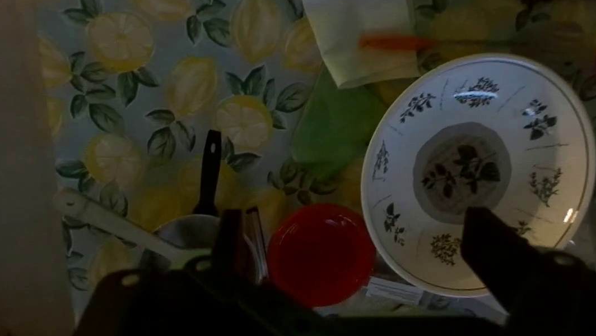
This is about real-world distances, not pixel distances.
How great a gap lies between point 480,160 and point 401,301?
239 mm

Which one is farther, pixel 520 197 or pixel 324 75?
pixel 520 197

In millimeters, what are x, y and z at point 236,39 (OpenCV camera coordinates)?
(-79, -165, 527)

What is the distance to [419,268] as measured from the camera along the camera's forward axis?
58.3 centimetres

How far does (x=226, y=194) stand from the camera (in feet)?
1.853

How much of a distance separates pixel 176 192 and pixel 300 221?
17.3cm

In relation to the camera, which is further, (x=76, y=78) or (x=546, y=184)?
(x=546, y=184)

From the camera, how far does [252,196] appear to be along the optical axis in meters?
0.572

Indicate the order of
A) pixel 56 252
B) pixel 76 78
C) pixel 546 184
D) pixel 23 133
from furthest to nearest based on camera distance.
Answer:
pixel 56 252, pixel 23 133, pixel 546 184, pixel 76 78

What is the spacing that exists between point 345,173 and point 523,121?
0.259 metres

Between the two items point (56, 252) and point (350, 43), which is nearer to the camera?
point (350, 43)

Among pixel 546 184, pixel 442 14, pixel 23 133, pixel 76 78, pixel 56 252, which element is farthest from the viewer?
pixel 56 252

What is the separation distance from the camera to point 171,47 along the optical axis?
516 mm

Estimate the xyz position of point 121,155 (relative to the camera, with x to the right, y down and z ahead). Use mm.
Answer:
(-234, -17, 532)

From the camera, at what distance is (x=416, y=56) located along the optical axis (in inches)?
22.24

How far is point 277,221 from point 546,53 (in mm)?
446

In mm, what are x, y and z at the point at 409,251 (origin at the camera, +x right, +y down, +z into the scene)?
(158, 118, 594)

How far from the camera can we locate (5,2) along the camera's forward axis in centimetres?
111.2

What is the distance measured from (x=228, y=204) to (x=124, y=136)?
6.52 inches

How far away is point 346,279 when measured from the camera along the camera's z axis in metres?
0.580

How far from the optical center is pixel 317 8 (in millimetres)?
533

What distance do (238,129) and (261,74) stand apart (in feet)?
0.258

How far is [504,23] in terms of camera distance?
0.580 metres
